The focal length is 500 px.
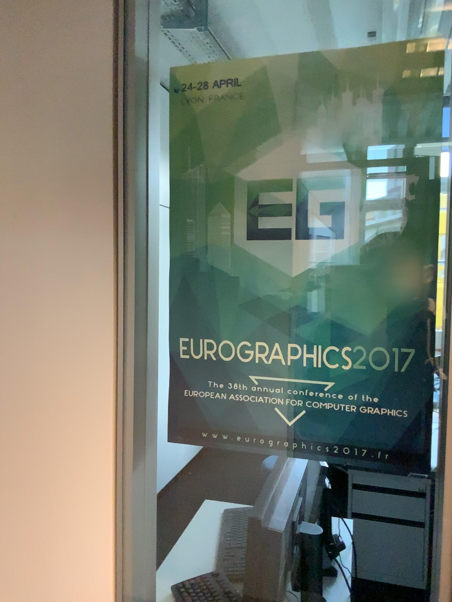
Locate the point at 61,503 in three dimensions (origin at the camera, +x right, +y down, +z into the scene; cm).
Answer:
(-25, 32, 78)

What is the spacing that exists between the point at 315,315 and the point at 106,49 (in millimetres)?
495

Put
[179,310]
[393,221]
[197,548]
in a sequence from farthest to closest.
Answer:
[197,548], [179,310], [393,221]

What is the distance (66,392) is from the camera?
770 millimetres

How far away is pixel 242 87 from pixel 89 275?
1.23 ft

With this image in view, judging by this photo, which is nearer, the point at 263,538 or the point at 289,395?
the point at 289,395

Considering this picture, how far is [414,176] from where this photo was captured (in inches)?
27.7

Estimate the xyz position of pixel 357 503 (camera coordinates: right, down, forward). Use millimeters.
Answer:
(364, 573, 1373)

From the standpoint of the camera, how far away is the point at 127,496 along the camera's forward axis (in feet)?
2.48

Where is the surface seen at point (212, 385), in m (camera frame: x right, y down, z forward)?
(-0.02, 0.15, 0.81)

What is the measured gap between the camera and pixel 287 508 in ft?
3.39

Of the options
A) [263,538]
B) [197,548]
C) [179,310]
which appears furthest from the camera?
[197,548]

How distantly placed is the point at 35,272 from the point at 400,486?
1068 millimetres

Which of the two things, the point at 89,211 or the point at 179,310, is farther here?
the point at 179,310

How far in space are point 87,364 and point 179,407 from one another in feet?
0.58

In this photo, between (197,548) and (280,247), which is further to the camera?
(197,548)

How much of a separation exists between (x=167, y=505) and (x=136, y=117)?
1.80 metres

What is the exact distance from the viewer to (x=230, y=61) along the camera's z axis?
896 mm

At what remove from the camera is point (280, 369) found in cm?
78

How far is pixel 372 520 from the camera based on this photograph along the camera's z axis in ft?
4.39

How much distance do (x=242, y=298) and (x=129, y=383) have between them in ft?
0.71

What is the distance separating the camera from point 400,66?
2.33ft

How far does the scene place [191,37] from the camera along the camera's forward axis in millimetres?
1329
